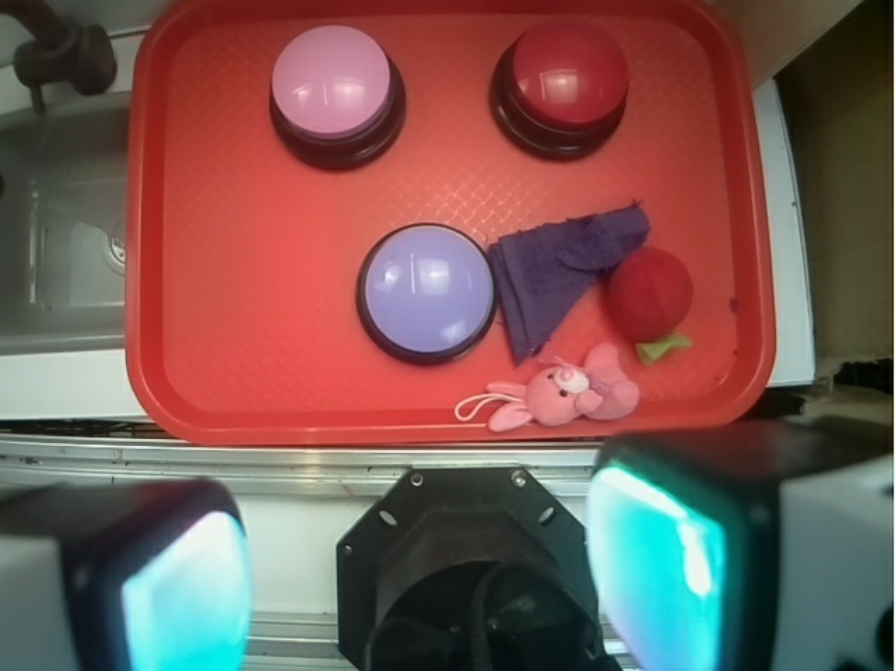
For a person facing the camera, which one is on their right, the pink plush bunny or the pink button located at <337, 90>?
the pink button
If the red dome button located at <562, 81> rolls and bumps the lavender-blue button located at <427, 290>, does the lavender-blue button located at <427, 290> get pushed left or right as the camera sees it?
left
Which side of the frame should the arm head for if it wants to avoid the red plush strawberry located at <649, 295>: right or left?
left
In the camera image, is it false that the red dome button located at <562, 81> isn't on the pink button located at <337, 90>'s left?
no
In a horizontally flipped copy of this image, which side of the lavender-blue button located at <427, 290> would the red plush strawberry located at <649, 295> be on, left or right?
left
